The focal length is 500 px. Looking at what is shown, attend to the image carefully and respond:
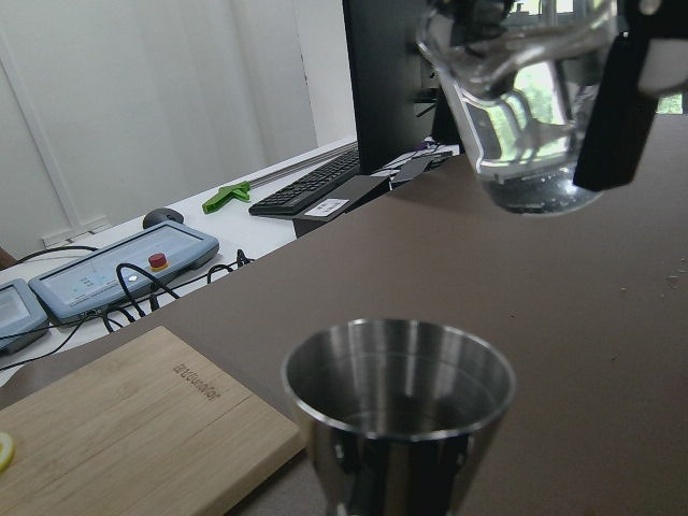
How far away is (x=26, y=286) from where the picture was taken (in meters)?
0.887

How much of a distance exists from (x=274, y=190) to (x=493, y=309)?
86.4 centimetres

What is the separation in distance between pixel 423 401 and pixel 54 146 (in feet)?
8.124

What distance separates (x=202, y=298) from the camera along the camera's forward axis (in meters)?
0.602

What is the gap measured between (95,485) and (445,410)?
310mm

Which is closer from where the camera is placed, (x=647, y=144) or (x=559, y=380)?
(x=559, y=380)

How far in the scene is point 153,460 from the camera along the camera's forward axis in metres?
0.360

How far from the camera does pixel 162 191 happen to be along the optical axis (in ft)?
8.430

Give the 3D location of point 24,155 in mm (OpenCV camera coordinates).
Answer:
(-1357, -448, 2110)

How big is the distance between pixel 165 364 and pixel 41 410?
107 mm

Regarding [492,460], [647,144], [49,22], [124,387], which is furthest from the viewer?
[49,22]

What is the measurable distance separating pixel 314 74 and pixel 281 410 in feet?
6.653

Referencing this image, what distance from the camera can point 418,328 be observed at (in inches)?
5.83

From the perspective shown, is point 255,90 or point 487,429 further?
point 255,90

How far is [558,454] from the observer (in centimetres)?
33.2

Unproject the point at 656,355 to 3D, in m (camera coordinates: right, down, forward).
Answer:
(0.251, 0.076, 0.401)

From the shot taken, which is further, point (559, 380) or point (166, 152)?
point (166, 152)

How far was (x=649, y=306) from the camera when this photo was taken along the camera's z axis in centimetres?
45.7

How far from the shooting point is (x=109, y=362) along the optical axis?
1.579 feet

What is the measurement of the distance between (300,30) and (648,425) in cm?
210.3

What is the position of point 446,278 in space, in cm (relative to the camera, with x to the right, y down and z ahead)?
(11.4, 2.0, 55.7)

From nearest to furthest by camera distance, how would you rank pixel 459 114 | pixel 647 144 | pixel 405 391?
pixel 405 391, pixel 459 114, pixel 647 144

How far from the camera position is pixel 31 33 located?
2038mm
